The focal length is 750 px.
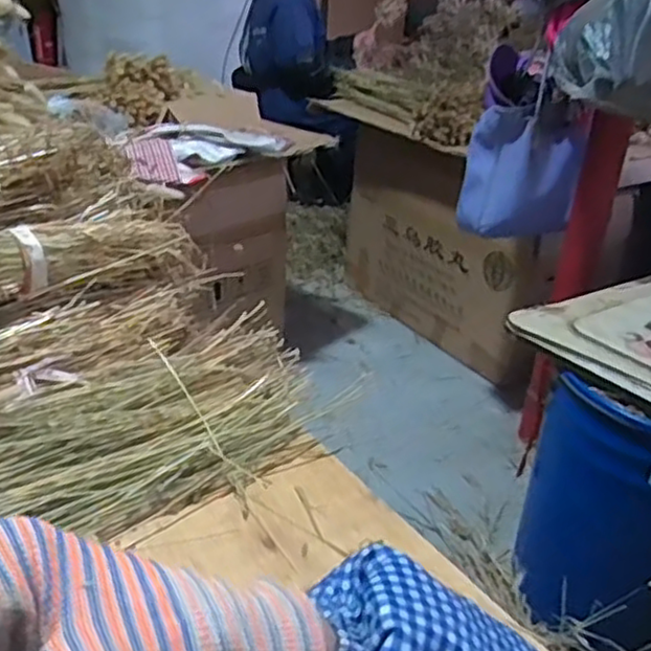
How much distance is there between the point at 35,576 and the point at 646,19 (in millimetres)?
1287

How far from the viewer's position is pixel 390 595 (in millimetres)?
245

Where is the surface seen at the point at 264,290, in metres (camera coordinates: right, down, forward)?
(-0.153, -0.087, 1.869)

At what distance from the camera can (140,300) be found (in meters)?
0.859

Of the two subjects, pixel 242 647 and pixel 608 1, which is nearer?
pixel 242 647

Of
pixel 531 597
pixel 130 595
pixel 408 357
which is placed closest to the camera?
pixel 130 595

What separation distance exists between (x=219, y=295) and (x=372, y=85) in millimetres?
996

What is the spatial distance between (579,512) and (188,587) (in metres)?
0.994

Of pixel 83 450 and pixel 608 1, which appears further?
pixel 608 1

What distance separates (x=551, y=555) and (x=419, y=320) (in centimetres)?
116.5

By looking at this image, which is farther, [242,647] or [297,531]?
[297,531]

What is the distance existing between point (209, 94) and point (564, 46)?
2.788 ft

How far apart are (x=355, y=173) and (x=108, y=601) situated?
223.3 cm

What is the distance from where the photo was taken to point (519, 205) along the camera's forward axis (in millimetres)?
1644

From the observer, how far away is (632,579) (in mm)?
1076

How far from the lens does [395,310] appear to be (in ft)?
7.645

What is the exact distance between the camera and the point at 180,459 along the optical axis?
67.5 cm

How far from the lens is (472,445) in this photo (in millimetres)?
1712

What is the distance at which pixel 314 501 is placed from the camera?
0.673 meters

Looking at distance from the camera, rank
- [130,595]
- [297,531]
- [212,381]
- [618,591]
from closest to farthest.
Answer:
[130,595]
[297,531]
[212,381]
[618,591]

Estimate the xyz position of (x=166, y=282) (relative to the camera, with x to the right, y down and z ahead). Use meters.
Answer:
(-0.190, -0.051, 0.896)

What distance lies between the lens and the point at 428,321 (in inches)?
87.05

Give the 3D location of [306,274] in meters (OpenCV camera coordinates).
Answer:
(-0.065, -0.169, 2.511)
